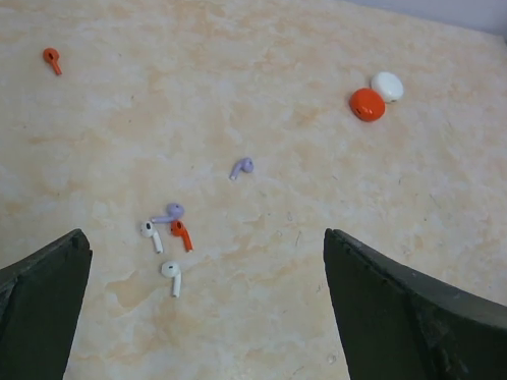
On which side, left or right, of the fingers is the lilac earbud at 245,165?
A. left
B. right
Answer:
B
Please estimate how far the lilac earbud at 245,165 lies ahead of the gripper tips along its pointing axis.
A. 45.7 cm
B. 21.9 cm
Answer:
B
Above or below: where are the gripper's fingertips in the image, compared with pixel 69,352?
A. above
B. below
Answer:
A
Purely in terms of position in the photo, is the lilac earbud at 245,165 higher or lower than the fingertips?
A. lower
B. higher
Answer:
B
